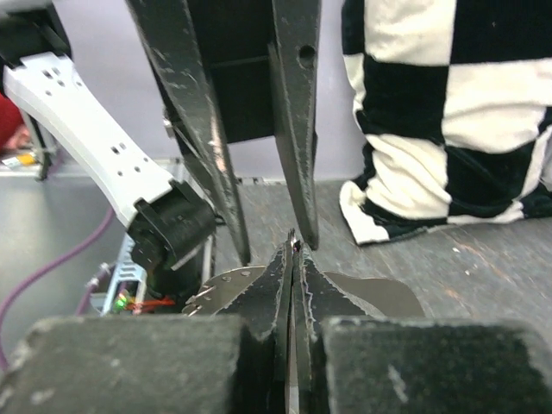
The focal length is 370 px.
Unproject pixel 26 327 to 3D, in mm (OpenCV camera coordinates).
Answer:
(-288, 139, 445)

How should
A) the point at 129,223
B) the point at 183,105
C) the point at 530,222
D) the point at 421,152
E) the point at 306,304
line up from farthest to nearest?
the point at 530,222 > the point at 421,152 > the point at 129,223 > the point at 183,105 > the point at 306,304

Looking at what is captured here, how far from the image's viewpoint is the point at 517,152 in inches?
20.93

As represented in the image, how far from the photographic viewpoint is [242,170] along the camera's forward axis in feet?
2.422

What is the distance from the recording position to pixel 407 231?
0.590 meters

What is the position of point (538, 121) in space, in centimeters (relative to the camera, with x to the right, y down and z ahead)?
(37.5, -12.3, 50.7)

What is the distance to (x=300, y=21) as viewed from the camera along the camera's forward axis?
14.6 cm

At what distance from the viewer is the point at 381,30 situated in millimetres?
485

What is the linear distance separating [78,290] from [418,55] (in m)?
0.528

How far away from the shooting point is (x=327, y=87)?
654 millimetres

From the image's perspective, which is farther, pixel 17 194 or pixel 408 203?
pixel 17 194

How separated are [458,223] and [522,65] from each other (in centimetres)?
25.9

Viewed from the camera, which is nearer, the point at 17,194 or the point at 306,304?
the point at 306,304

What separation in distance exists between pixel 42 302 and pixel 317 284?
48.9 centimetres

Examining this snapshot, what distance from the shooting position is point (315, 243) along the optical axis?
161mm

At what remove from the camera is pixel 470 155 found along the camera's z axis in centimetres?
53.2

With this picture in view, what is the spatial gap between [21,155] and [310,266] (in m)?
0.767

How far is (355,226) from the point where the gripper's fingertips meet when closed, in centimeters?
46.0

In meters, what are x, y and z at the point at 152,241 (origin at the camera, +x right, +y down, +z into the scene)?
(-0.126, 0.036, 0.390)

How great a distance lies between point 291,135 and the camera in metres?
0.153

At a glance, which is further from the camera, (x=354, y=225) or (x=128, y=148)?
(x=354, y=225)

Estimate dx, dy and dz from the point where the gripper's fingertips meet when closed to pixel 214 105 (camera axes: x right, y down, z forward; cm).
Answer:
(-3.2, -5.8, 0.1)

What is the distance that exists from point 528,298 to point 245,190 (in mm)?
476

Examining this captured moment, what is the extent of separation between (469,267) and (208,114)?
53.2 centimetres

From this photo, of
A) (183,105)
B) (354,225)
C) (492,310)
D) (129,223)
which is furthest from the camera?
(354,225)

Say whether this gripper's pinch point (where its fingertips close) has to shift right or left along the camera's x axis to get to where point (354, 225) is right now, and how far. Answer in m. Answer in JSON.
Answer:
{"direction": "right", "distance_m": 0.120}

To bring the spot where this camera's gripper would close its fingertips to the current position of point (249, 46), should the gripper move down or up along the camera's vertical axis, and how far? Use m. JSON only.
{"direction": "up", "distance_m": 0.087}
